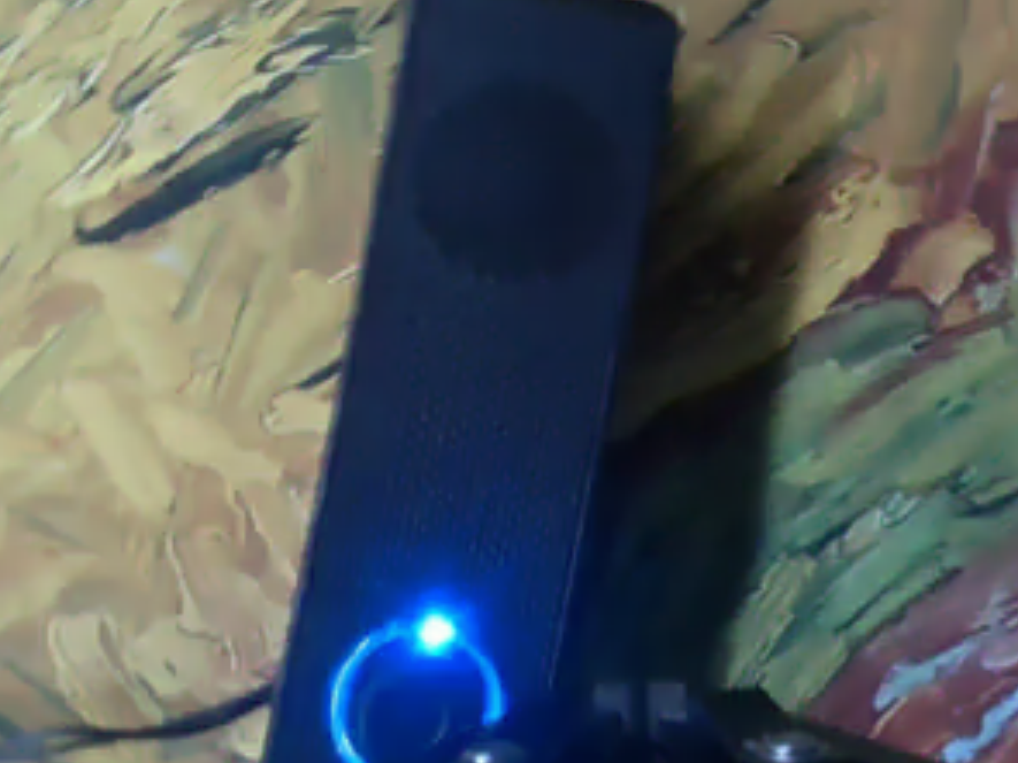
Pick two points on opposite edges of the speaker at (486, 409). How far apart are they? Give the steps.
True size ~ 5.4 cm
Edges: (343, 382), (604, 432)
Size in the image = sqrt((604 - 343)**2 + (432 - 382)**2) = 266 px
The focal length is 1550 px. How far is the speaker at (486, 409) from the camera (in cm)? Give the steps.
Depth = focal length * true size / size in the image = 1550 * 5.4 / 266 = 31.5 cm
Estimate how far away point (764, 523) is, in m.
0.38
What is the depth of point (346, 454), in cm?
31.6
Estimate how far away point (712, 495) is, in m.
0.38
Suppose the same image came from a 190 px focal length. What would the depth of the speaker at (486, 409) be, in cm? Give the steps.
Depth = focal length * true size / size in the image = 190 * 5.4 / 266 = 3.9 cm
